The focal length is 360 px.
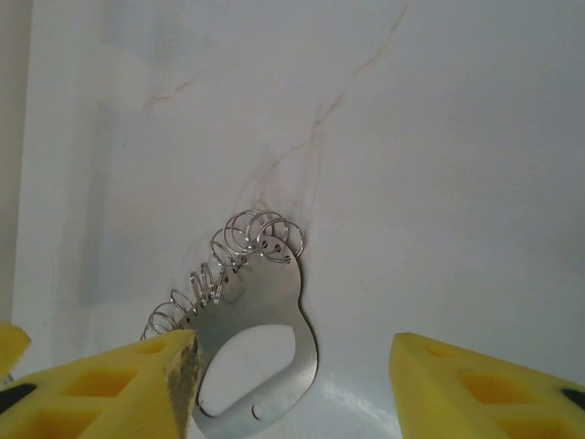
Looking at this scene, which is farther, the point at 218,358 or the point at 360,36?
the point at 218,358

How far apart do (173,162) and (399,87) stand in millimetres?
173

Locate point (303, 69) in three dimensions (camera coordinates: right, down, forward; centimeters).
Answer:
(0.7, -7.5, 17.9)

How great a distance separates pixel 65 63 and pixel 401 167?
1.513ft

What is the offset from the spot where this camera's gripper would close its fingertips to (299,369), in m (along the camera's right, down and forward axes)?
(0.003, 0.040, 0.082)

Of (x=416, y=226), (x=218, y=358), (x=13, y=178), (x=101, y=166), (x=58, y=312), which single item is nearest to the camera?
(x=416, y=226)

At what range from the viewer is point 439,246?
0.133 metres

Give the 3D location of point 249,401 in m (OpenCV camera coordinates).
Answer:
(-0.023, 0.101, 0.199)

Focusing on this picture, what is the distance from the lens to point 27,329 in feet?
1.727

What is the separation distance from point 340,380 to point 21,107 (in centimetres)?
69.7

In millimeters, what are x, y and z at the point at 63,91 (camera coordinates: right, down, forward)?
(-278, -157, 435)

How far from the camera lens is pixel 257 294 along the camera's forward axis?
0.645ft

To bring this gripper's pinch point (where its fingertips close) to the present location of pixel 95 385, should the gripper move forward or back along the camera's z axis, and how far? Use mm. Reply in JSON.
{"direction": "back", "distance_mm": 23}

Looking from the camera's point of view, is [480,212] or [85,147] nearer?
[480,212]

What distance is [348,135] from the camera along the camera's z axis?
0.160 metres

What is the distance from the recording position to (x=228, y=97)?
0.218m

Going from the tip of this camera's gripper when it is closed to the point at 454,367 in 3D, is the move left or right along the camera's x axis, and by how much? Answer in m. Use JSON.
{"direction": "right", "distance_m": 0.031}

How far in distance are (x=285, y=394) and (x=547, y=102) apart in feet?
0.544

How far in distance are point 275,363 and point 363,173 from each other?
10.7 centimetres

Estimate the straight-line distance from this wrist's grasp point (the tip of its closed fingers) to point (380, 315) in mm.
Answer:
65

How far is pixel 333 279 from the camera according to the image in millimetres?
164

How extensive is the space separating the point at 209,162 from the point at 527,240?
6.98 inches

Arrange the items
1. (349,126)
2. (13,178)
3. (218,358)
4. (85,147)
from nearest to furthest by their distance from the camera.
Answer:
(349,126)
(218,358)
(85,147)
(13,178)

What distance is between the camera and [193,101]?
0.244 m

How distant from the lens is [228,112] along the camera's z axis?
21.8 cm

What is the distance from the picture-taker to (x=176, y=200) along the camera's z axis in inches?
10.02
